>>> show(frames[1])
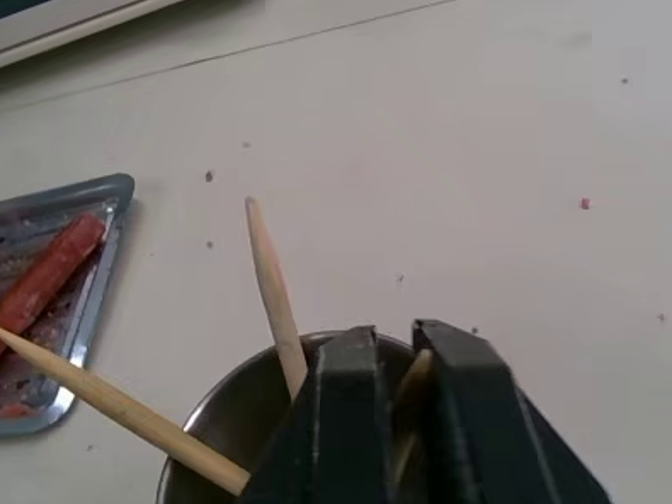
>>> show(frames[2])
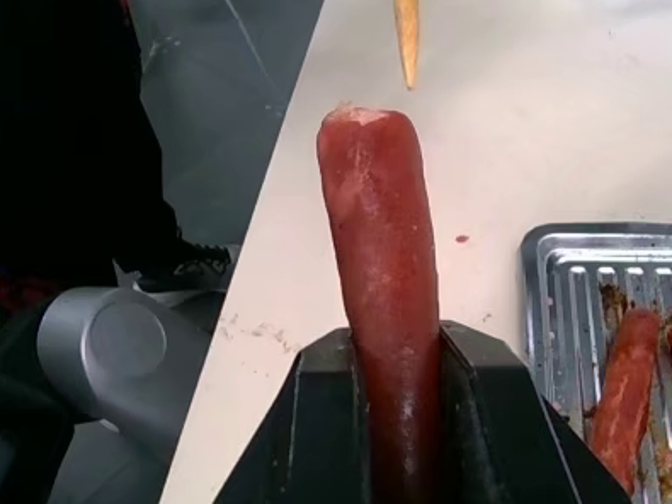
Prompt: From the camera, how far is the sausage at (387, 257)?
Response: 8.8 cm

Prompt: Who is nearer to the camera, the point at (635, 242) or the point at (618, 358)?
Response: the point at (618, 358)

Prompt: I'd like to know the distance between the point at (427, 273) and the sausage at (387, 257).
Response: 0.6 cm

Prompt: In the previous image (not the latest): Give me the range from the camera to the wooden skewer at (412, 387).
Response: 8.6 cm

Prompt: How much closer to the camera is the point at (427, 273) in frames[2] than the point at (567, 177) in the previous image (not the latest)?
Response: 17.3 cm

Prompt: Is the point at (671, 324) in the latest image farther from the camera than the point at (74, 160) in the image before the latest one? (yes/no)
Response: no

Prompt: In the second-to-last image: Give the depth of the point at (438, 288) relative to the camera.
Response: 25.0 cm

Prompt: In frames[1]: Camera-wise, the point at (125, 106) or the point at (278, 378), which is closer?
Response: the point at (278, 378)

